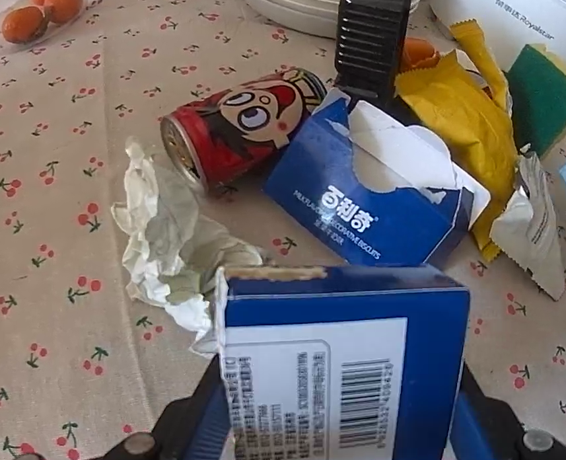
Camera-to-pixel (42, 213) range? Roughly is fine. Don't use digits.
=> twenty centimetres
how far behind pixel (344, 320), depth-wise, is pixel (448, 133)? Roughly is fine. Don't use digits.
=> twelve centimetres
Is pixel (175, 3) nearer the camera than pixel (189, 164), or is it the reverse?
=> pixel (189, 164)
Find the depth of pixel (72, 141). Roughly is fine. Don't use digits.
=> twenty-three centimetres
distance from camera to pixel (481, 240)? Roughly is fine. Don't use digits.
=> twenty-two centimetres
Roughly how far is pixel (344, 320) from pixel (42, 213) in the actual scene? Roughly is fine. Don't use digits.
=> nineteen centimetres
